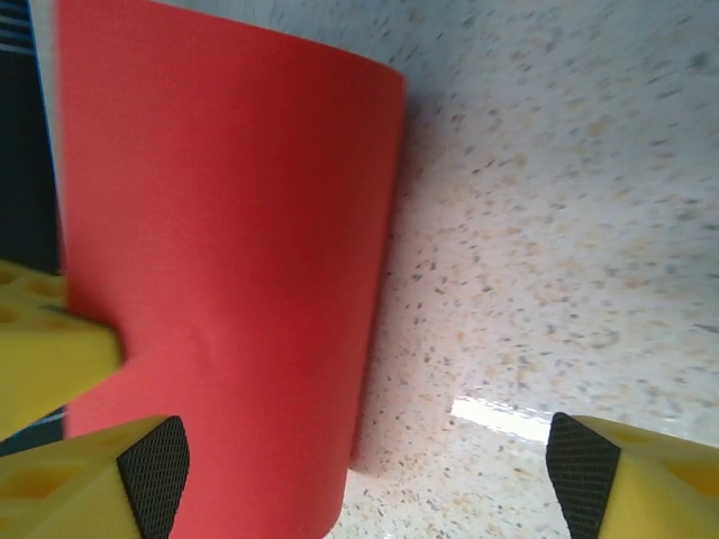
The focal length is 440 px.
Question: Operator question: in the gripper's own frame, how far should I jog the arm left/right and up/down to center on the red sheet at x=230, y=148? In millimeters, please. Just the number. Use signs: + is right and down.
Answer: [-36, -51]

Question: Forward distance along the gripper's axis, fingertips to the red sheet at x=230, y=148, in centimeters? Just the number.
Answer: 5.0

